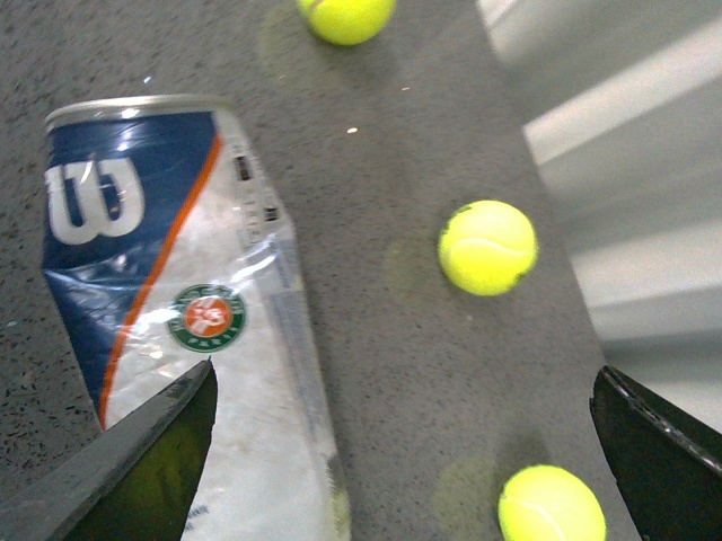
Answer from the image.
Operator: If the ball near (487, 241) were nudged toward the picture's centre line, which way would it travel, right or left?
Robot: Left
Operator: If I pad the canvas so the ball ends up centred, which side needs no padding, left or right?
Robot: Left
